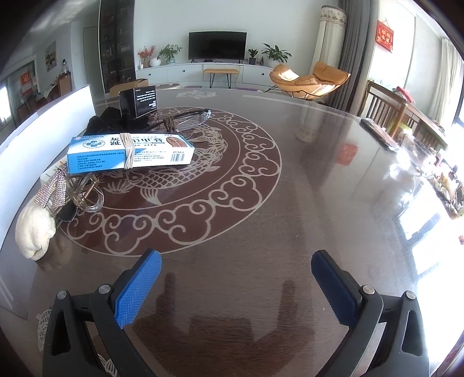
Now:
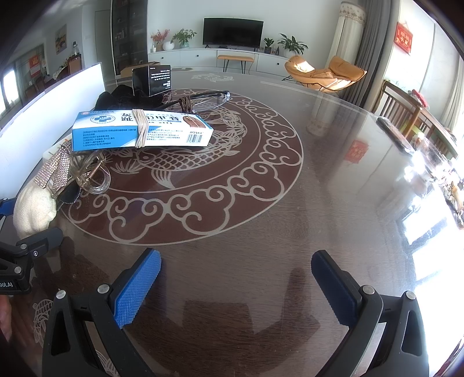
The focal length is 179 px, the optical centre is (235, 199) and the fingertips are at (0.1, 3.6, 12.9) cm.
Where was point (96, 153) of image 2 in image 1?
[90, 175]
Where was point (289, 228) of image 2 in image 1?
[267, 234]
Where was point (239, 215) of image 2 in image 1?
[219, 226]
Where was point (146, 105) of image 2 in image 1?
[133, 127]
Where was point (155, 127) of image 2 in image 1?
[141, 150]
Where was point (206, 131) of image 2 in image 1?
[188, 150]
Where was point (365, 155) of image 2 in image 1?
[355, 156]
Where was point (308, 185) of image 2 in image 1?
[285, 193]
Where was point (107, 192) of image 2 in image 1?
[101, 210]
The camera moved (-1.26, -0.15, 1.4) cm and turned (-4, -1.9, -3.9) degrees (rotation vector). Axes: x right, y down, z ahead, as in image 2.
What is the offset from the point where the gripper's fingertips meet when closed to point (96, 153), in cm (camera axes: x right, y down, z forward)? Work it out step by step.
Match in image 1: (90, 175)
Lens distortion: too large to triangulate
Depth: about 11.6 cm
Right of the camera: about -11.9 cm
Down from the camera: about -3.9 cm
From the fingertips = (right, down, depth) - fingertips = (-11.9, -3.9, 11.6) - (0.1, 3.6, 12.9) = (-12.0, -7.5, -1.3) cm
Between the fingers? no
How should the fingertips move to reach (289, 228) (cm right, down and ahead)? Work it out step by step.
Match in image 1: (267, 234)
Lens distortion: too large to triangulate
Depth: about 13.8 cm
Right of the camera: about 4.4 cm
Down from the camera: about 2.3 cm
From the fingertips = (right, down, depth) - fingertips = (4.4, 2.3, 13.8) - (0.1, 3.6, 12.9) = (4.3, -1.3, 0.9) cm
Between the fingers? maybe
